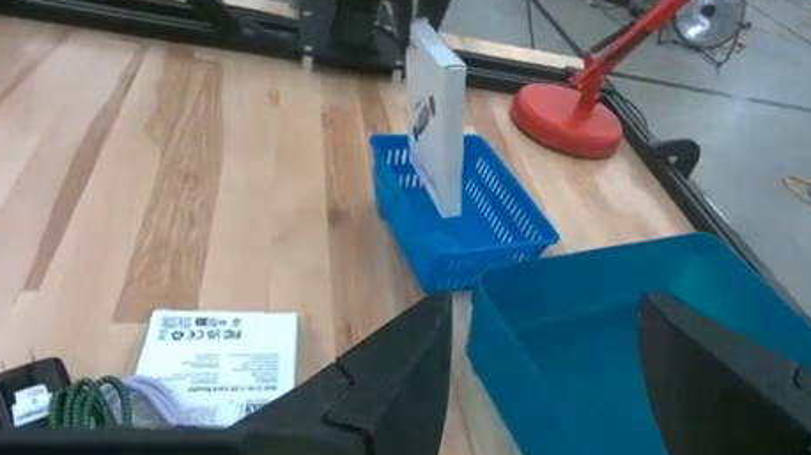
The hand-frame displacement from the fingertips to the teal bin near (551, 344) is 3cm right, 20cm down and 29cm forward.
The basket near (457, 255) is positioned to the gripper's left.
By my estimate, the basket near (457, 255) is 42cm from the camera.
